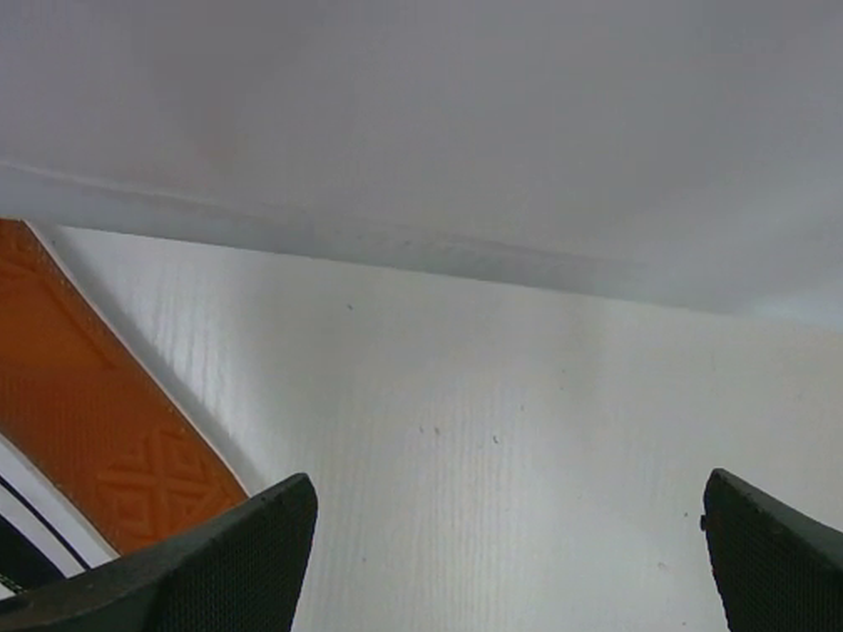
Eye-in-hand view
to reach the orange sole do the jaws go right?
no
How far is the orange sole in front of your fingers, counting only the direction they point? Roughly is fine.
approximately 6 cm
